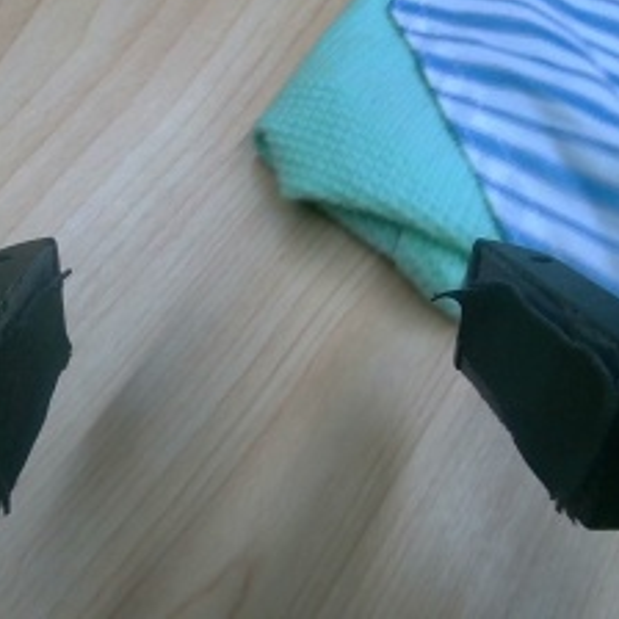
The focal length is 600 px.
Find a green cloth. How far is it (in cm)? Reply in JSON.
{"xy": [357, 145], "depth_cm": 13.1}
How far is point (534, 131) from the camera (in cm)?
13.4
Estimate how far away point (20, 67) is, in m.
0.156
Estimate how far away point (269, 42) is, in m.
0.163
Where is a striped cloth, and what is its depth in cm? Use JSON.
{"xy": [614, 64], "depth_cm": 15.2}
